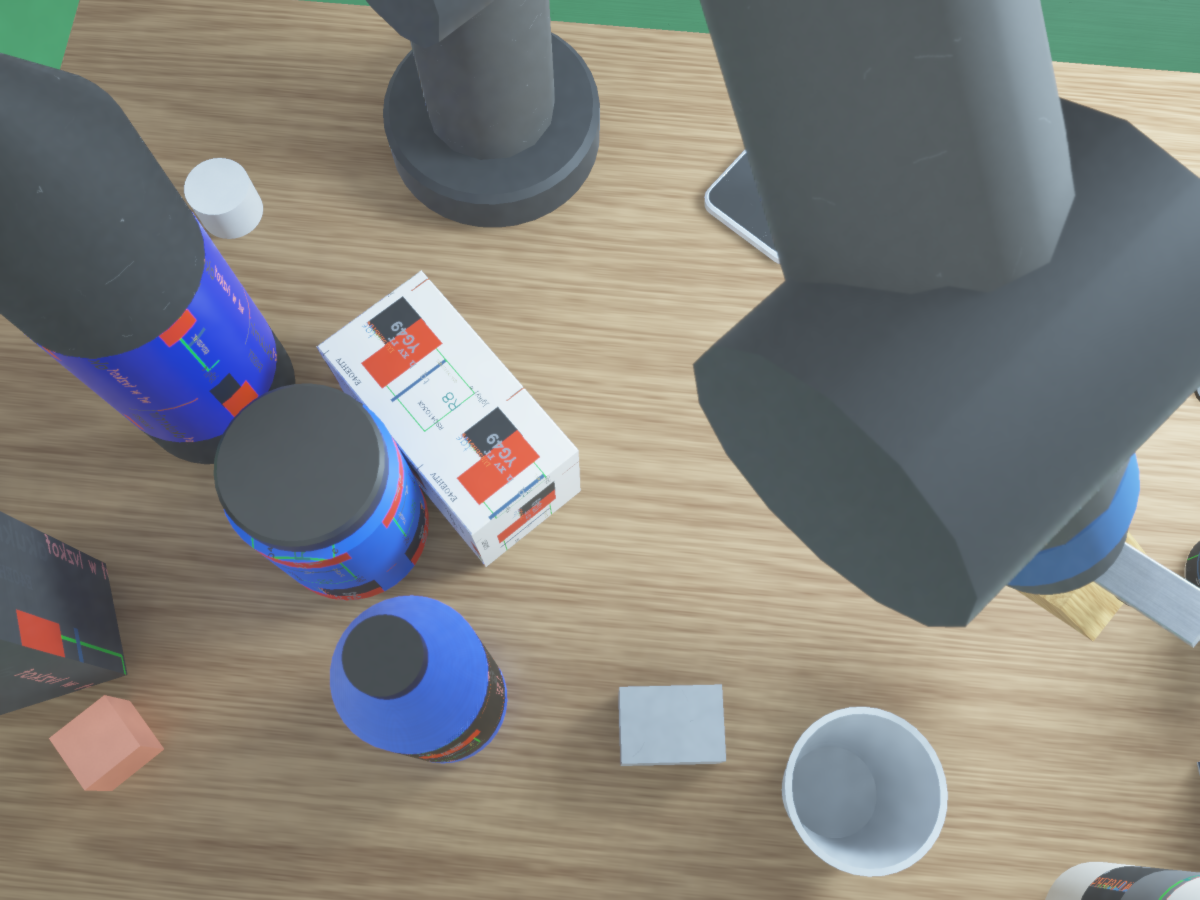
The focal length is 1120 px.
depth gap the cup at (865,791) vs the jar at (321,491) = 76 mm
the block at (671,725) depth (from camera) = 548 mm
the spot at (910,809) z-depth = 524 mm
sensor-to-box at (455,416) distance = 552 mm
front-most of the spot at (123,733), the spot at (1194,193) = the spot at (1194,193)
lens-to-spot at (781,817) distance = 568 mm
measured depth of the spot at (5,667) = 502 mm
